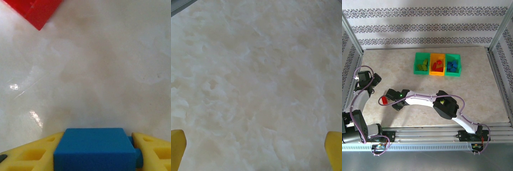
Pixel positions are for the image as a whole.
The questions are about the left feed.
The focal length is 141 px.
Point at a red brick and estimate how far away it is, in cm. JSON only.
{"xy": [33, 11], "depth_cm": 7.7}
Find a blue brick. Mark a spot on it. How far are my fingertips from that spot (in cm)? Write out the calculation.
Where the fingertips would meet: pixel (99, 140), depth: about 9.3 cm
Blue brick: pixel (95, 153), depth: about 6.5 cm
Ahead = object depth - fingertip depth = 6.5 - 9.3 = -2.8 cm
Right of the fingertips: about -0.2 cm
Down from the fingertips: about -0.4 cm
Total distance = sqrt(ahead^2 + right^2 + down^2) = sqrt((-2.8)^2 + (-0.2)^2 + (-0.4)^2) = 2.8 cm
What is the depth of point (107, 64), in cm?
9.2
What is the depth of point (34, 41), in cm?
8.9
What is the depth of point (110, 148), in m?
0.069
